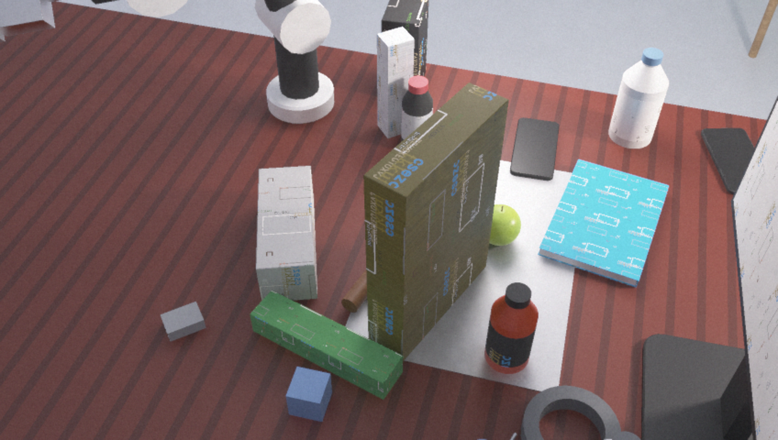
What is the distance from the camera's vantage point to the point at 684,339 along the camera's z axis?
101.0 cm

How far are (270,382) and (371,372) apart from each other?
131mm

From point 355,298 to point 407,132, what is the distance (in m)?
0.332

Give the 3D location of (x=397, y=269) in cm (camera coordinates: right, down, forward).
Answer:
(1.0, 5.4, 87.2)

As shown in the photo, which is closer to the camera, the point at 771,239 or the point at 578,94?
the point at 771,239

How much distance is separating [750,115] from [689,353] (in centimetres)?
172.8

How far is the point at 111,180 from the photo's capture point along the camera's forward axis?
1.229 m

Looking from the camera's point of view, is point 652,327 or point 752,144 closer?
point 652,327

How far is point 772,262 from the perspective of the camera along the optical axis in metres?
0.813

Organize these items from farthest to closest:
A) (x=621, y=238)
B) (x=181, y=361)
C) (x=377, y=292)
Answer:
(x=621, y=238)
(x=181, y=361)
(x=377, y=292)

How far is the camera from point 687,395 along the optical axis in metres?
0.953

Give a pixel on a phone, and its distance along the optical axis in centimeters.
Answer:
(728,153), 126.2 centimeters

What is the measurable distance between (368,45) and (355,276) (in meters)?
1.774

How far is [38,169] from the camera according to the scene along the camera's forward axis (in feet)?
4.089

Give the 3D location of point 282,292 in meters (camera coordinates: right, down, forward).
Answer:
(-0.142, 0.097, 1.051)

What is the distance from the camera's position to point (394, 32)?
3.921ft

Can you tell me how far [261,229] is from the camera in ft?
3.476

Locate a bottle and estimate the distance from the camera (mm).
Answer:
[639,102], 1216 mm

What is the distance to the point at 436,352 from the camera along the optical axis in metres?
1.006
